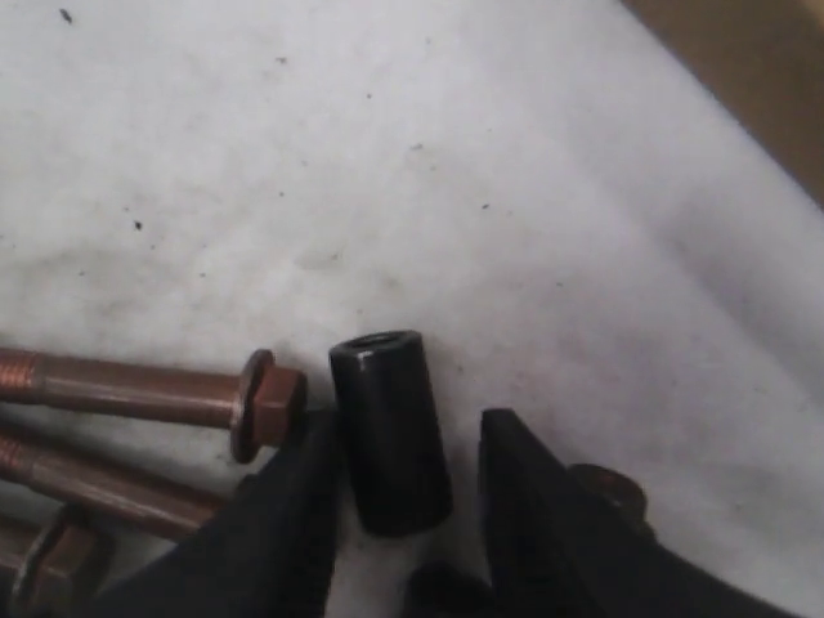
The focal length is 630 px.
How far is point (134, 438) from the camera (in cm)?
12.3
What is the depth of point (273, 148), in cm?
12.3
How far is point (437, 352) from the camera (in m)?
0.126
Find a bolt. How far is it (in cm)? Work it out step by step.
Location: (255, 404)
Opposite edges: (41, 404), (303, 407)
Apparent size = √((303 − 41)² + (407 − 404)²) = 262 px
Physical size ≈ 4.7 cm
Distance = focal length × physical size ÷ apparent size = 630 × 4.7 ÷ 262 = 11.3 cm
